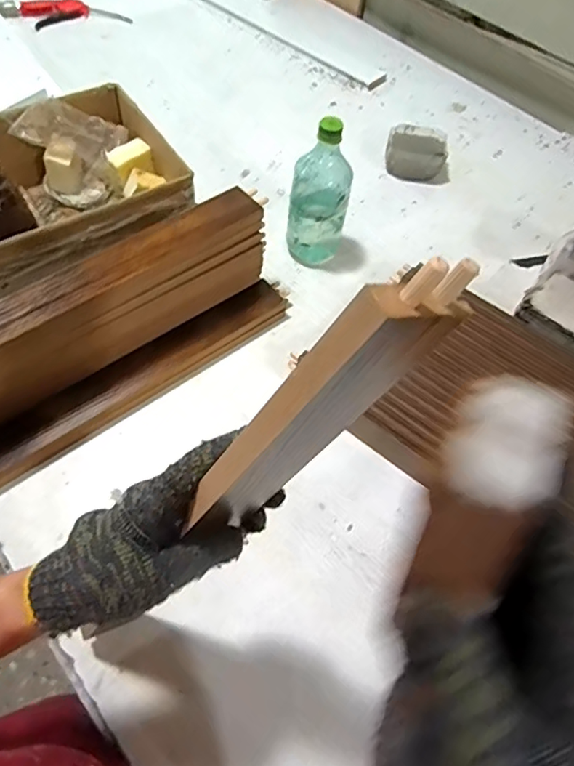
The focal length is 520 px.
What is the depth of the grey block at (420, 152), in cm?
91.4
